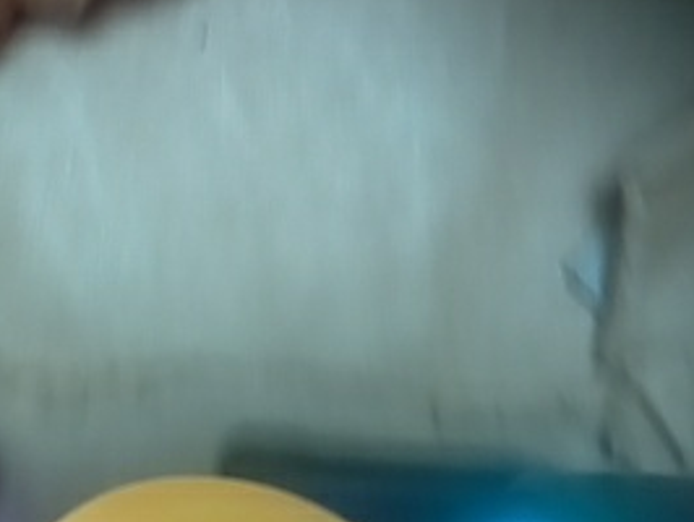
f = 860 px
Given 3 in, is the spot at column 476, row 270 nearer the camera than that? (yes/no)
No
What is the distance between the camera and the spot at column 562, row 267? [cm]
12.7 cm
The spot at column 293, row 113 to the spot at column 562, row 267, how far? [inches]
1.7 in
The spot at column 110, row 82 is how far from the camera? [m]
0.119 m
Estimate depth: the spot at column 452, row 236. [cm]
12.5 cm
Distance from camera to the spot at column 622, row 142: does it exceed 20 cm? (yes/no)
No
